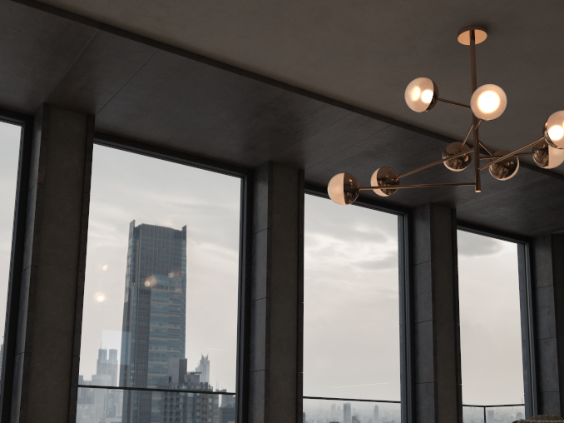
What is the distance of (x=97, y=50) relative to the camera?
4.75 metres

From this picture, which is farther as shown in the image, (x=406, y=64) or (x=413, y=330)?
(x=413, y=330)

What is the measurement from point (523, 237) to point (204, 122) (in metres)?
4.52

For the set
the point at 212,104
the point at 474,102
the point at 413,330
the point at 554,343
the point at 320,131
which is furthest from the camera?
the point at 554,343

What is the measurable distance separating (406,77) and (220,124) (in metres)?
1.48

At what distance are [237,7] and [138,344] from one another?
2.69m

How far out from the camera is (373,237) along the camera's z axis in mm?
7306

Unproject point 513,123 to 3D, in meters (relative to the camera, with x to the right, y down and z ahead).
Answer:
(1.79, -0.67, 5.78)

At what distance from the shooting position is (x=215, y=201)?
21.0 feet

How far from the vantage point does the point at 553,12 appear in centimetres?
436

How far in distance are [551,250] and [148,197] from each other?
4803 millimetres

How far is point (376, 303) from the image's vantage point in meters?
7.11

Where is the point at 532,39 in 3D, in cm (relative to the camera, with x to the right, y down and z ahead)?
(153, -104, 464)

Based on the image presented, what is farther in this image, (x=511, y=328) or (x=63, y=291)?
(x=511, y=328)

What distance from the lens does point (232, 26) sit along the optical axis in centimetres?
456

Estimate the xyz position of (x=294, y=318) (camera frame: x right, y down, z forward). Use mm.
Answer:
(103, 910, 6214)

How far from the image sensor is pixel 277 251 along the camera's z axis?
6.29m

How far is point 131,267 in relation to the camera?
5.81 metres

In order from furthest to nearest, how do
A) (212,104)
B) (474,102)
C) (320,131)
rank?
1. (320,131)
2. (212,104)
3. (474,102)

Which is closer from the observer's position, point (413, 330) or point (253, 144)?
point (253, 144)

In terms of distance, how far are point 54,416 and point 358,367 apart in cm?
295

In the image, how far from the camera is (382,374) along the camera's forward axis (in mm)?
6941

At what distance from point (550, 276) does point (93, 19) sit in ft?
19.4
